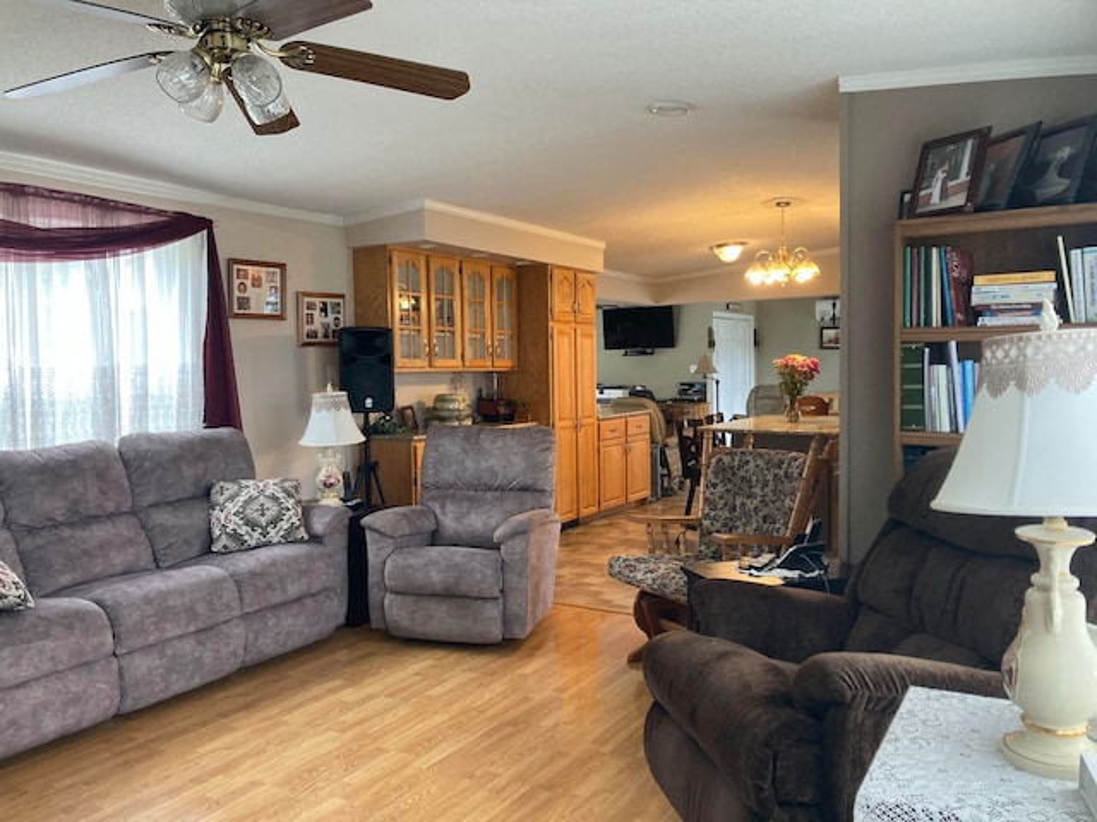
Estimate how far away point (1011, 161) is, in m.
2.80
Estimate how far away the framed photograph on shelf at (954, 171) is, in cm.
288.7
